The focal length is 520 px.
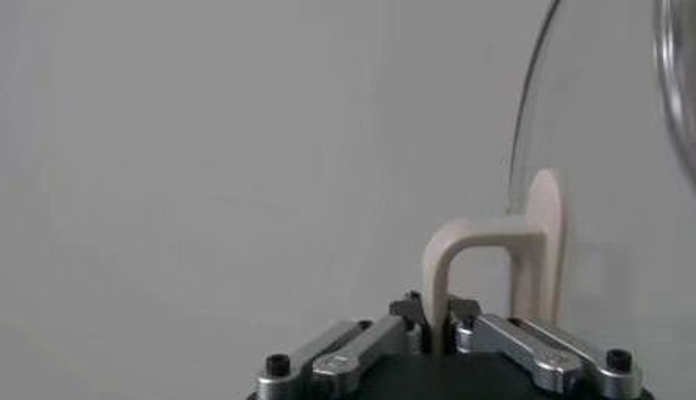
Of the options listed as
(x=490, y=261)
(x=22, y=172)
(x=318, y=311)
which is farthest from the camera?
(x=22, y=172)

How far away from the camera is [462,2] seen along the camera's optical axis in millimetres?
502

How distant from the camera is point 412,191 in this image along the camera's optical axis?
56.6 cm

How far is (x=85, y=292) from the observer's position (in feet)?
2.347

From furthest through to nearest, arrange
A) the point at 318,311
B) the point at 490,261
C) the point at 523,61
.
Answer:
the point at 318,311 → the point at 490,261 → the point at 523,61

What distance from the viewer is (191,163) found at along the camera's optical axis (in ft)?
2.053

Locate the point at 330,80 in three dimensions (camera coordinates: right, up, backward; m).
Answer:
(-0.017, 0.129, -0.557)

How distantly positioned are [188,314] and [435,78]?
42.6cm

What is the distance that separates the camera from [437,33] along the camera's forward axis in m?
0.516

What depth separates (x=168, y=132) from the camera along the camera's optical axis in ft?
2.047

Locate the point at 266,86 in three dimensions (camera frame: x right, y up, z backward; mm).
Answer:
(-88, 125, -578)

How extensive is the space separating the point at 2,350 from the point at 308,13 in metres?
0.643

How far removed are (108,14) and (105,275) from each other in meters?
0.324

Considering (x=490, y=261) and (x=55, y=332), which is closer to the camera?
(x=490, y=261)

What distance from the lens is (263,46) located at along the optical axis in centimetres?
56.7

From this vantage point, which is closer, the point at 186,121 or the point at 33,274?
the point at 186,121

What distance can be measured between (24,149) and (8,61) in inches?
4.23

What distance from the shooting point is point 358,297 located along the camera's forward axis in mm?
616

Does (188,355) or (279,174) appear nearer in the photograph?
(279,174)

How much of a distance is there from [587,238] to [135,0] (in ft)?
1.846

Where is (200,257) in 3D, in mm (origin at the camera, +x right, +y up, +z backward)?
(-177, -69, -655)

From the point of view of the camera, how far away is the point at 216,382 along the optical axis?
0.696m

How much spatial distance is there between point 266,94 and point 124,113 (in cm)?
18.1
